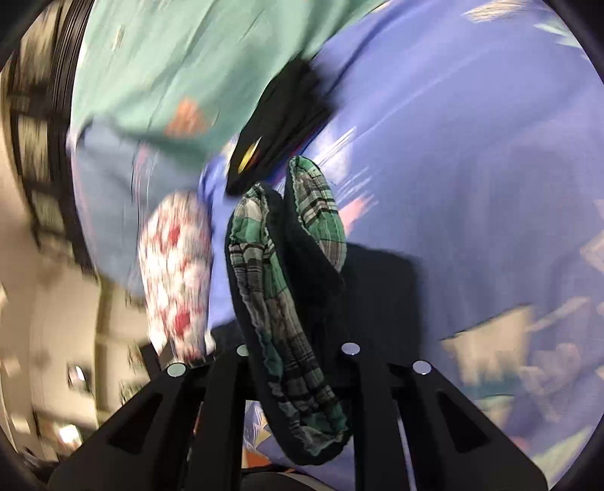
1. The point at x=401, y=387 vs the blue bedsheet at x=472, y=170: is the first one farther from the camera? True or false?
False.
